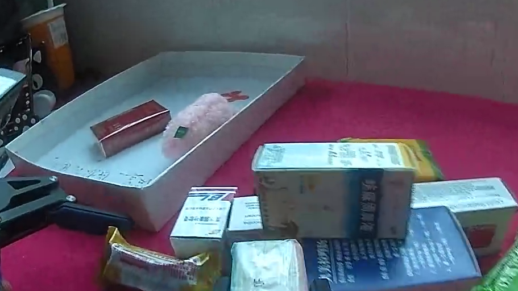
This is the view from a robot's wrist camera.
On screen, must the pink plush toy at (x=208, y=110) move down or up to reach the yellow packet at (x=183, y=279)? Down.
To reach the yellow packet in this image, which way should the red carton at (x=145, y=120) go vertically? Down.
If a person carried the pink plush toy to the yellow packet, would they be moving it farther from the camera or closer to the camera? Closer.
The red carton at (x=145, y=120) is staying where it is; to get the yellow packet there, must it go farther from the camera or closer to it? Farther.
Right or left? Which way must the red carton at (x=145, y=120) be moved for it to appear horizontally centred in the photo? Right.
